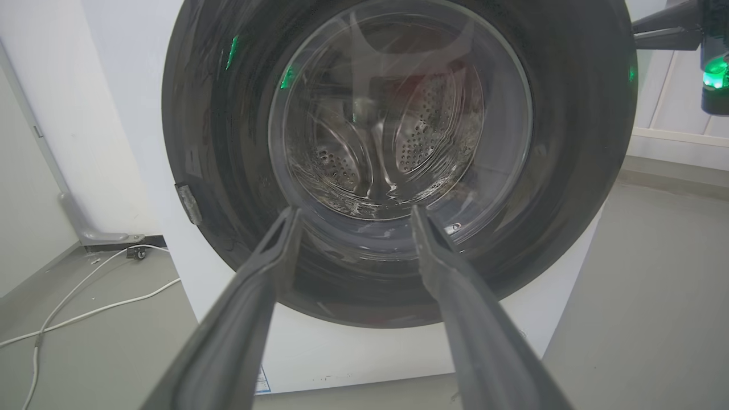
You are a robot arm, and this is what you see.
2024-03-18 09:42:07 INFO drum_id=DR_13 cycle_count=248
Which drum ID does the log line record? The log line records the drum ID DR_13.
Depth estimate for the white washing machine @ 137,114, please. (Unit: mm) 290
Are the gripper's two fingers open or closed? Open
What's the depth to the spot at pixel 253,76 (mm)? 277
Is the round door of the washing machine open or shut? The washing machine's round door is shut.
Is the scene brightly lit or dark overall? Brightly lit
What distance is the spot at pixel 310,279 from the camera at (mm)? 366
